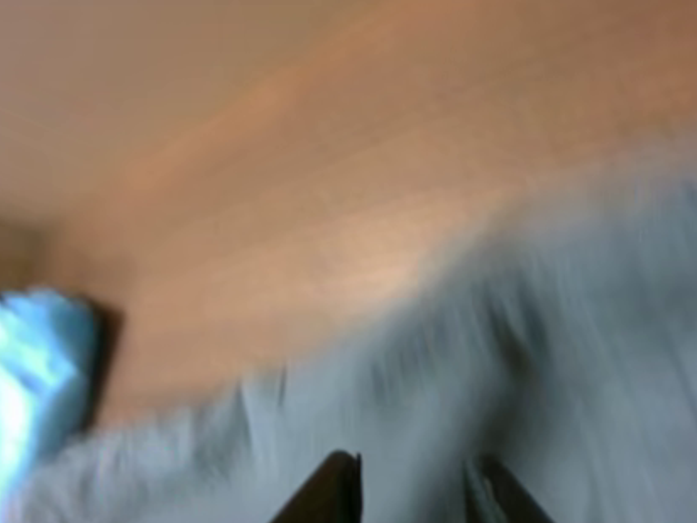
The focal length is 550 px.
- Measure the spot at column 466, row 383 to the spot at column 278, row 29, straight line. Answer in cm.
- 26.4 cm
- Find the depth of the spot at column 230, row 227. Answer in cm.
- 41.5 cm
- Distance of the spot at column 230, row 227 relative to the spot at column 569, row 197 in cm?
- 27.6 cm
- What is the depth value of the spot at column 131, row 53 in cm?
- 39.9 cm
